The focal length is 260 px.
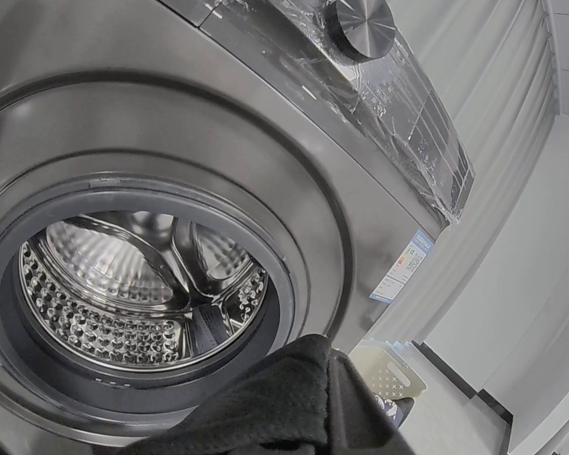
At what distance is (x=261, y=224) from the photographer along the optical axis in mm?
219

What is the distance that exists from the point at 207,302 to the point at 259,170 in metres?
0.49

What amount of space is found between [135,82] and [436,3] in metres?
1.14

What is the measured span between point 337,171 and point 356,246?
0.09 m

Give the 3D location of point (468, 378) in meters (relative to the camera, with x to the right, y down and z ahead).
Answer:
(1.560, 1.359, 1.701)

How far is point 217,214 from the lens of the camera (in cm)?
19.1

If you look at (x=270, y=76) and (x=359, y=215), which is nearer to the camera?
(x=270, y=76)

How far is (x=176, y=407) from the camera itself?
291mm

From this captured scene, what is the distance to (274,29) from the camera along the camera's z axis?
13.7 cm

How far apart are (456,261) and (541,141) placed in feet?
5.02

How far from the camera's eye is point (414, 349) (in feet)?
6.81

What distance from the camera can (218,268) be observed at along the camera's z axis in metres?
0.58

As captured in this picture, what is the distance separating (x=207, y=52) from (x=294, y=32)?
0.06m

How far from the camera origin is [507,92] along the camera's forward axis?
41.55 inches

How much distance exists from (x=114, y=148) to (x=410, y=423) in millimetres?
1540

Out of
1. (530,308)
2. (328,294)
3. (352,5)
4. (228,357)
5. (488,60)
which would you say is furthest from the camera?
(530,308)

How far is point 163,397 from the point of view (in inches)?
12.01

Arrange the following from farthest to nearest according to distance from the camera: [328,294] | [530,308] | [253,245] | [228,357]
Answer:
1. [530,308]
2. [228,357]
3. [328,294]
4. [253,245]

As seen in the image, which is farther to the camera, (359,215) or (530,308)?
(530,308)

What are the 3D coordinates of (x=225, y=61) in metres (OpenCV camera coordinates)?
(-0.038, -0.102, 0.140)

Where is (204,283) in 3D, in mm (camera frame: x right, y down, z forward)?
(-184, 128, 578)

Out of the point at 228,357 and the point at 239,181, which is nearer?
the point at 239,181

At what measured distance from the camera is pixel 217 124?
16.7 centimetres
